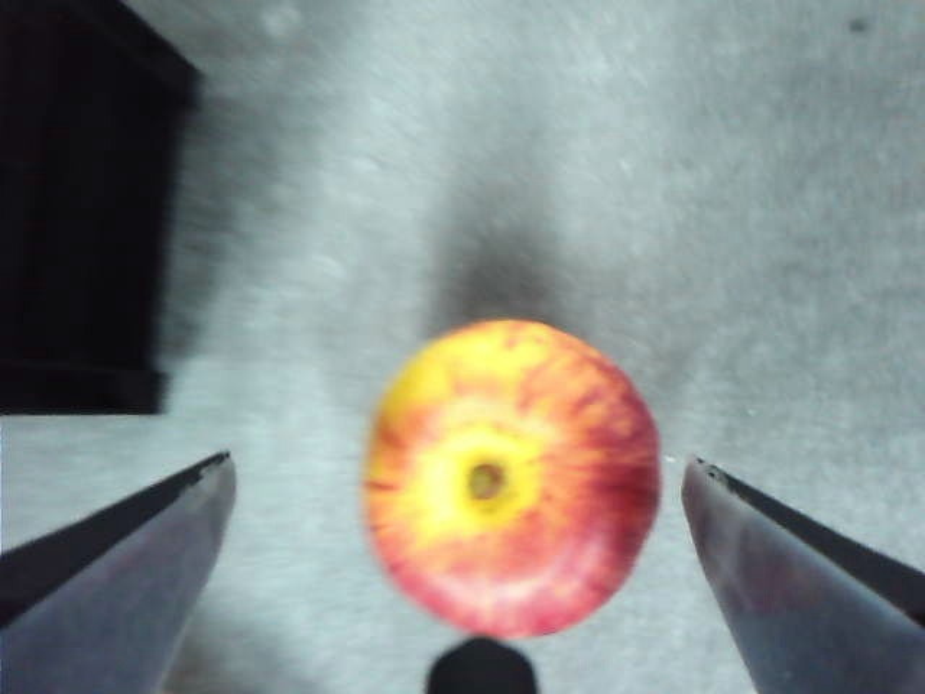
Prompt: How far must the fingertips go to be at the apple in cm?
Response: 1.7

